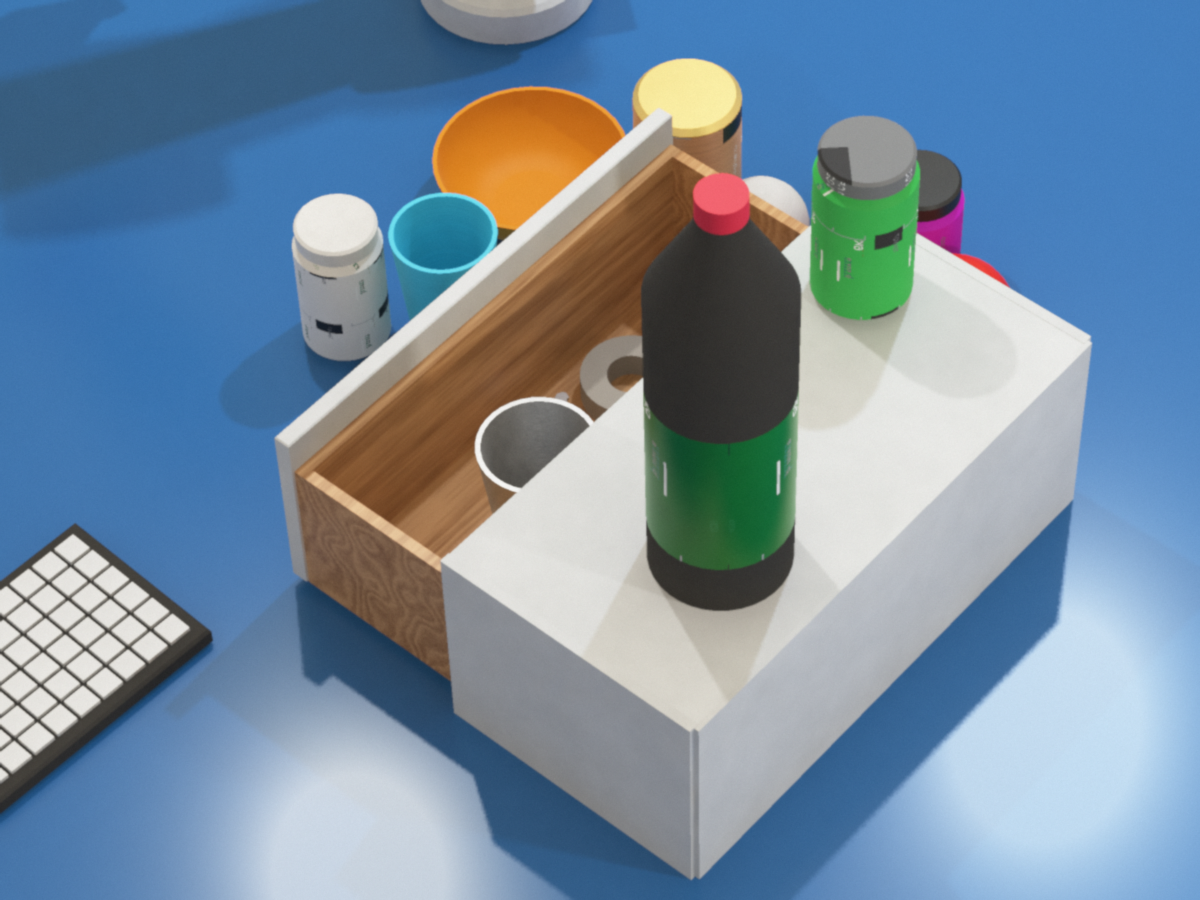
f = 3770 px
What's the difference between how far the bowl at pixel (521, 149) is and how far the bottle at pixel (720, 405) is from the camera?
1. 1 foot
2. 2 feet
Answer: 2
Tell me the distance from the viewpoint to the surface at (617, 203).
1. 4 feet
2. 8 feet
Answer: 2
the camera and the jar at pixel (864, 218) less than 18 feet apart?
1. Yes
2. No
Answer: 1
How far does the surface at (359, 649) lie from the point of view of this shot?
1. 8 feet
2. 15 feet
Answer: 1
Please determine how far apart the bowl at pixel (521, 149) and the bottle at pixel (720, 405) are.
1. 3 feet
2. 2 feet
3. 6 feet
4. 1 foot
Answer: 2
